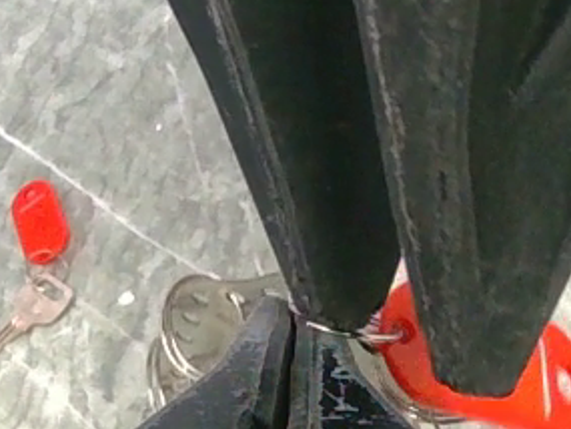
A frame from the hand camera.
How far into the scene is point [507, 413], counting from the camera?
(A) 27.5 centimetres (B) 14.3 centimetres
B
Based on this photo, what's the distance between point [237, 217] and point [507, 413]?
(A) 54.6 centimetres (B) 11.7 centimetres (C) 25.3 centimetres
C
what is the distance from camera to point [75, 229] minus the distance to point [445, 297]
(A) 273.8 centimetres (B) 30.3 centimetres (C) 63.1 centimetres (D) 131.5 centimetres
B
How far would I have to move to get from point [557, 351] to point [247, 265] in a straight line?
(A) 23.1 centimetres (B) 13.1 centimetres
A
Is point [237, 217] at less than 19 centimetres from the camera?
(A) Yes (B) No
B
What's the camera-distance offset of point [247, 265] beyond point [515, 275]?
(A) 27.9 centimetres (B) 13.6 centimetres
A
Checking: how far is point [557, 351] from my camera right now?
(A) 10.5 centimetres (B) 30.2 centimetres (C) 14.9 centimetres (D) 21.2 centimetres
C
